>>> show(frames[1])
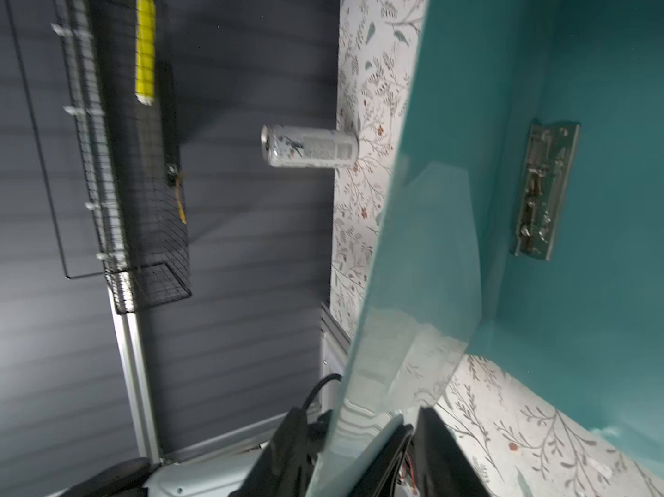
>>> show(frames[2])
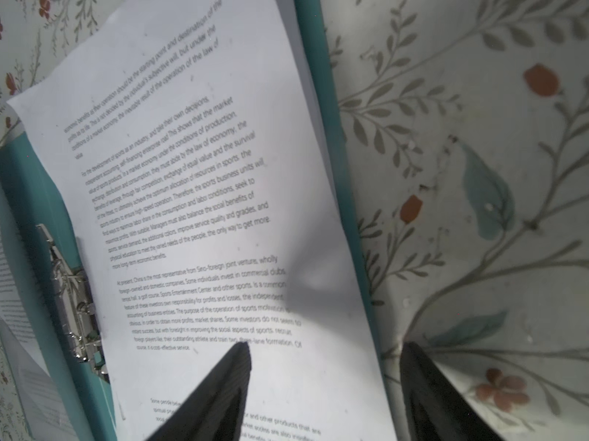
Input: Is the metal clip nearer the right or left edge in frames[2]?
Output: left
